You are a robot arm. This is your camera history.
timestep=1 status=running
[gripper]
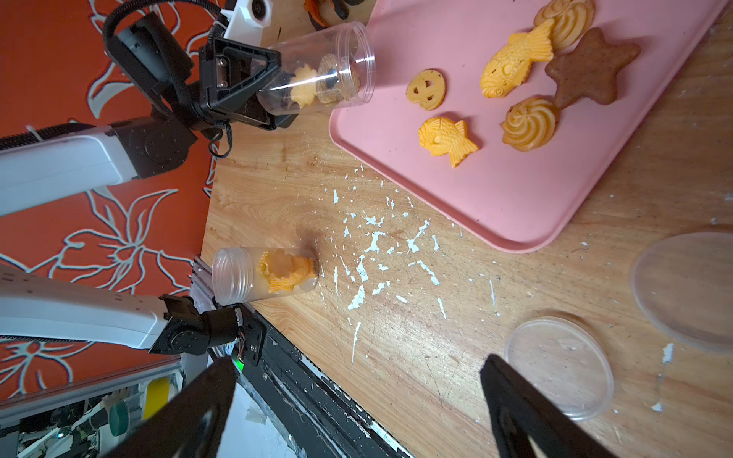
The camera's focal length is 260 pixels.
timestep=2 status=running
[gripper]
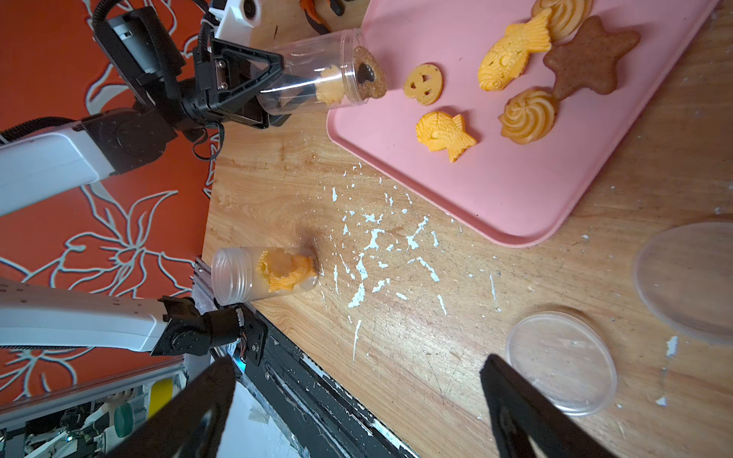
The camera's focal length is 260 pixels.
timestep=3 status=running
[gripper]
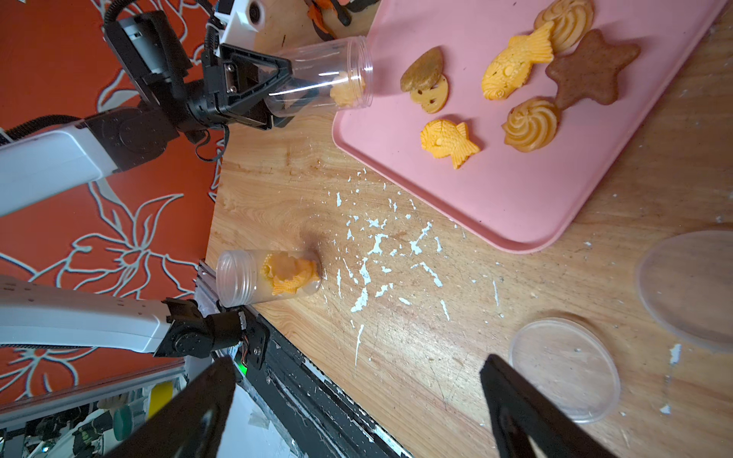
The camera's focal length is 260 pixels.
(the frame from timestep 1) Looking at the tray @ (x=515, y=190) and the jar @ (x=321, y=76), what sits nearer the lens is the tray.
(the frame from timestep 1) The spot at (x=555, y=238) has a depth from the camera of 20.5 cm.
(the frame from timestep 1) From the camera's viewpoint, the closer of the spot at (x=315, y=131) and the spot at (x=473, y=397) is the spot at (x=473, y=397).
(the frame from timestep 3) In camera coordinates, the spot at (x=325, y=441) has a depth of 35.0 cm.
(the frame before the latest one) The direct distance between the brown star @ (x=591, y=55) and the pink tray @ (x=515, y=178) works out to 9.0 cm.
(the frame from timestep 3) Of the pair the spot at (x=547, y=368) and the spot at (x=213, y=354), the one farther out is the spot at (x=213, y=354).
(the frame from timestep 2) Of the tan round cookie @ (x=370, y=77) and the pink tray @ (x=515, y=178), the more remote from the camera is the tan round cookie.
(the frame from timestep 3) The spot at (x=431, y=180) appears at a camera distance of 28.0 cm.
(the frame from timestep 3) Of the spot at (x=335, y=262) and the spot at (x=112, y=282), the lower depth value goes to the spot at (x=335, y=262).
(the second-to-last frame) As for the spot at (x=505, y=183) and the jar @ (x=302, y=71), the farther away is the jar @ (x=302, y=71).
